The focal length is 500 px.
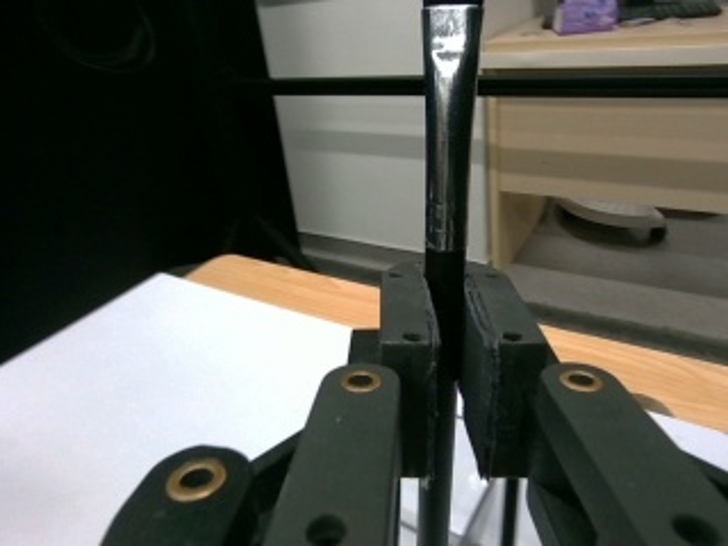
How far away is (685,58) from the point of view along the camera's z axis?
984 millimetres

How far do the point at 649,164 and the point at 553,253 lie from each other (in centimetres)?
55.7

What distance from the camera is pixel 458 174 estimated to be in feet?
0.288

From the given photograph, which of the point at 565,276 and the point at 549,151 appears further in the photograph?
the point at 565,276

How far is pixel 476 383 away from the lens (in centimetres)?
8.5

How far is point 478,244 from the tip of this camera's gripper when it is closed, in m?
1.506

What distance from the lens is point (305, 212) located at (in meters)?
1.874

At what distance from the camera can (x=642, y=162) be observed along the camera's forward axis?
1.206m

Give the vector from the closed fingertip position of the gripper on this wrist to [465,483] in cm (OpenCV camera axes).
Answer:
(2.7, 8.3, 9.7)

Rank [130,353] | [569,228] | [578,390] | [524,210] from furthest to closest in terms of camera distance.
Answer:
[569,228], [524,210], [130,353], [578,390]

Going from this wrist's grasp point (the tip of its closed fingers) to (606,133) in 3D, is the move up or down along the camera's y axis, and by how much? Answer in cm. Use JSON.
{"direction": "up", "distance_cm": 36.4}

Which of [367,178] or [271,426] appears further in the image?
[367,178]

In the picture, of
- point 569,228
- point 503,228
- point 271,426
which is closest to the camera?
point 271,426

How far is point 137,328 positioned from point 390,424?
0.531 m

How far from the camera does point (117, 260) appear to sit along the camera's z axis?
4.557 ft

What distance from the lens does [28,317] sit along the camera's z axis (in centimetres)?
123.1

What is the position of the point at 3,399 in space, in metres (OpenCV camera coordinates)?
(-0.322, 0.113, 0.463)

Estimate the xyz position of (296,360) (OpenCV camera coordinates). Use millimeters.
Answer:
(-59, 79, 449)

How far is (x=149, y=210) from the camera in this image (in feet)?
4.706

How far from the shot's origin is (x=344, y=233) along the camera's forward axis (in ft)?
6.005

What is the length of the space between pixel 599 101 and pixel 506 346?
1321mm

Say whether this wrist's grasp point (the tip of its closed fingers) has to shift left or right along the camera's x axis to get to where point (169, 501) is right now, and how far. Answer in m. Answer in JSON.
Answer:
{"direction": "left", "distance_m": 0.037}

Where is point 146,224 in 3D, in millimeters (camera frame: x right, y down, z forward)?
(-609, -138, 1434)

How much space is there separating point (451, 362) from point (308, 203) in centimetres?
178.4

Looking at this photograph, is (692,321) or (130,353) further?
(692,321)

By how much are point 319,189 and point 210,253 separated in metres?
0.437

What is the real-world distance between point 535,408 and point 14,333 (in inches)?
56.14
